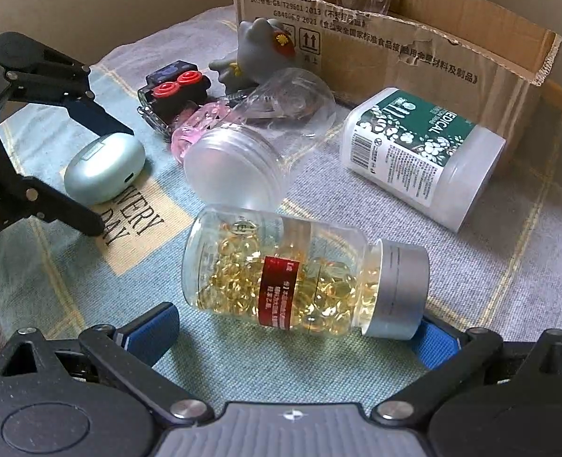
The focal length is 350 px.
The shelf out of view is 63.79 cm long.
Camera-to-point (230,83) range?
roughly 256mm
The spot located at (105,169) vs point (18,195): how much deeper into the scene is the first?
roughly 52mm
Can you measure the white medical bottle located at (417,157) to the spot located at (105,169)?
roughly 176mm
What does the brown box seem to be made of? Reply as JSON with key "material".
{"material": "cardboard"}
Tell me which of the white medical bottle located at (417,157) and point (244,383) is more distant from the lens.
the white medical bottle located at (417,157)
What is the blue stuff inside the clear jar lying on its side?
The stuff inside the clear jar is yellow or golden, not blue.
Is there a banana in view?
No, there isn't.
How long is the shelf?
The shelf is 63.79 cm long.
